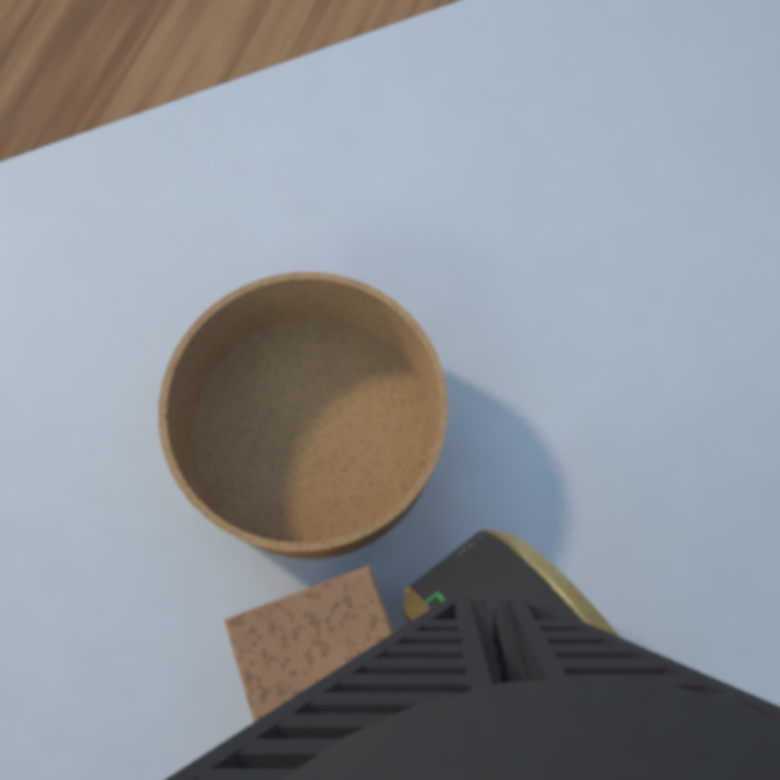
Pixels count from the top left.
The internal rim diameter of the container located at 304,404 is 8.1 cm.
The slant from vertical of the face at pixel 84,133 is 85 degrees.
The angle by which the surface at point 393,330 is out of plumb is 2 degrees.
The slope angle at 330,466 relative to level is 0 degrees.
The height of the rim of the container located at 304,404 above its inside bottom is 3.3 cm.
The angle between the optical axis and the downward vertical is 16 degrees.
